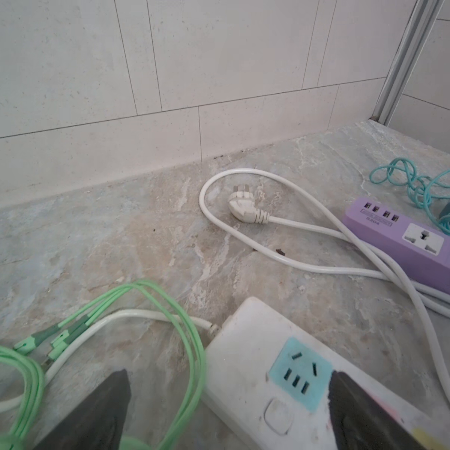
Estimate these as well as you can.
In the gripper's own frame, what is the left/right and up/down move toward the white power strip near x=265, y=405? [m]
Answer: right by 0.025 metres; down by 0.071 metres
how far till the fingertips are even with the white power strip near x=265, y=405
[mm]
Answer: approx. 36 millimetres
